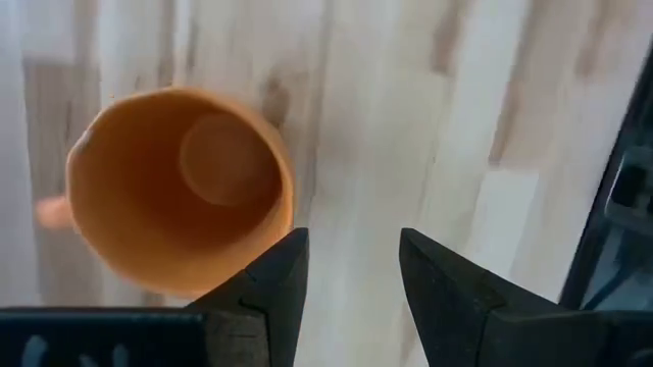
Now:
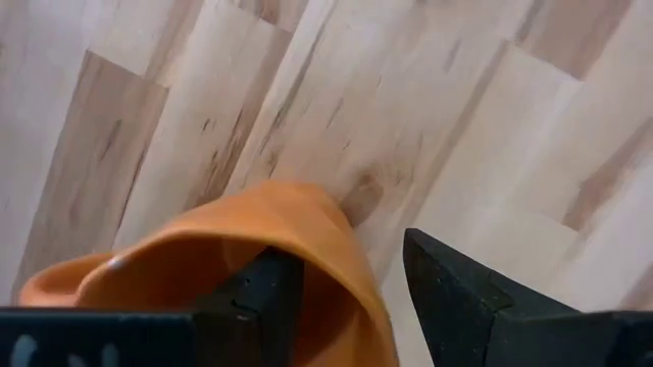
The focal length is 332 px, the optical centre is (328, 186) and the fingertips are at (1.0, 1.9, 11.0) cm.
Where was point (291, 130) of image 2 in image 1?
[204, 66]
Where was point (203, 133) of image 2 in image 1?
[137, 88]
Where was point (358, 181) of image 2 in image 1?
[268, 90]
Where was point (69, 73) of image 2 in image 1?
[16, 85]
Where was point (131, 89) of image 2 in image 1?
[68, 74]
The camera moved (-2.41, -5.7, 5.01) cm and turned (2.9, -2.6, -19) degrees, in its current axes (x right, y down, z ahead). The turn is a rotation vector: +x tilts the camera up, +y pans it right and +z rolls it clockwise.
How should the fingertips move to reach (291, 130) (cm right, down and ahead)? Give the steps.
In image 1: (204, 66)
Lens distortion: small
With the camera's turn undone = (204, 66) rotated by (-2.9, 2.6, 19) degrees = (264, 56)
Parallax in y = 56 - 130 = -74 px
Pixels from centre = 56 - 186 = -130 px
Depth = (focal length * move down - pixels from centre * move ahead) / parallax = (332 * (-5.7) - (-130) * 5.01) / (-74) = (-1892.4 - (-651.3)) / (-74) = -1241.1 / (-74) = 16.8 cm
Right of the camera = (x - centre x) * depth / focal length = (291 - 328) * 16.8 / 332 = -1.9 cm
Down from the camera = (y - centre y) * depth / focal length = (130 - 186) * 16.8 / 332 = -2.8 cm
From the fingertips = (right, down, depth) - fingertips = (-1.9, -2.8, 16.8) - (1.0, 1.9, 11.0) = (-2.9, -4.7, 5.8) cm
If I closed now, would that point be between the fingertips? no
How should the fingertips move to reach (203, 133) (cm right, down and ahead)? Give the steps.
In image 1: (137, 88)
Lens distortion: small
With the camera's turn undone = (137, 88) rotated by (-2.9, 2.6, 19) degrees = (197, 56)
Parallax in y = 56 - 133 = -77 px
Pixels from centre = 56 - 186 = -130 px
Depth = (focal length * move down - pixels from centre * move ahead) / parallax = (332 * (-5.7) - (-130) * 5.01) / (-77) = (-1892.4 - (-651.3)) / (-77) = -1241.1 / (-77) = 16.1 cm
Right of the camera = (x - centre x) * depth / focal length = (203 - 328) * 16.1 / 332 = -6.1 cm
Down from the camera = (y - centre y) * depth / focal length = (133 - 186) * 16.1 / 332 = -2.6 cm
From the fingertips = (right, down, depth) - fingertips = (-6.1, -2.6, 16.1) - (1.0, 1.9, 11.0) = (-7.1, -4.5, 5.1) cm
If I closed now, would that point be between the fingertips? no
